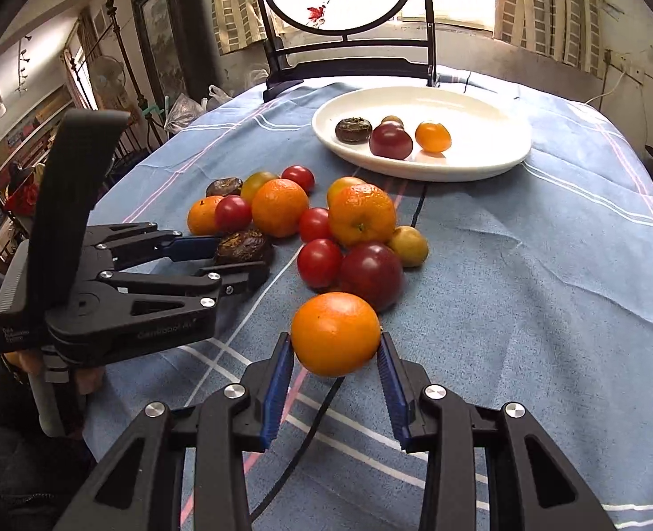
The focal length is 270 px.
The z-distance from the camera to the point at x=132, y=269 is 0.212 m.
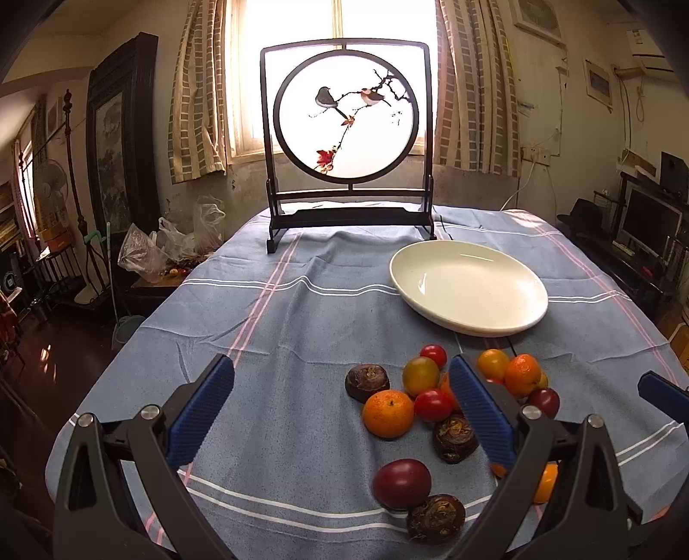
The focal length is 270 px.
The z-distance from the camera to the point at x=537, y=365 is 0.196 m.
